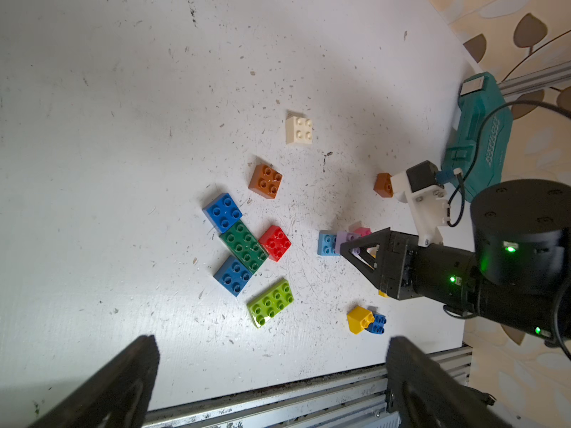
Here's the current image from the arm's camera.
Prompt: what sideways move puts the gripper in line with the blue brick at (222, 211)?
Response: Best guess: 5.6cm to the left.

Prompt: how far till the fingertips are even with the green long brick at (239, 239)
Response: I'd say 18.3cm.

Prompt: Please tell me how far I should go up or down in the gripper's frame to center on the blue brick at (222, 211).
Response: Shift 3.0cm down.

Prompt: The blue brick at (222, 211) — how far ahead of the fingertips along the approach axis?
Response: About 17.7cm along the axis.

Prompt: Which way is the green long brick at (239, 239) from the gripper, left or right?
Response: Left, as far as I can tell.

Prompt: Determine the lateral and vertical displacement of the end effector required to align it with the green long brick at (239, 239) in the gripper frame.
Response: Go 4.0cm to the left and 6.9cm down.

